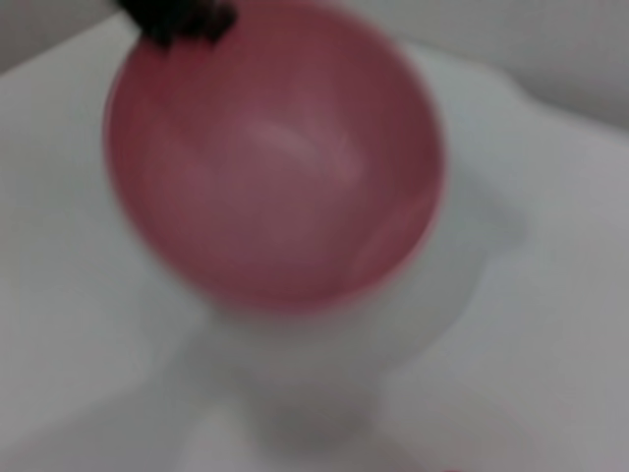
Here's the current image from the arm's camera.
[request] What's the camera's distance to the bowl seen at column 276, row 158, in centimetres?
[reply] 33.9 cm.
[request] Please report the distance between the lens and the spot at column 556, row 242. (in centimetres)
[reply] 33.1 cm.
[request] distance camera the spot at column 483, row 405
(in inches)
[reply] 10.7 in.
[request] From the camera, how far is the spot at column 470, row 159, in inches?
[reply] 15.2 in.
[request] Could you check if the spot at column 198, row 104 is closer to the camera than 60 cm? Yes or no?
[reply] Yes.
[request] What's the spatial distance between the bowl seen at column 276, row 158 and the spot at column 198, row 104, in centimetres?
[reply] 5.2 cm.
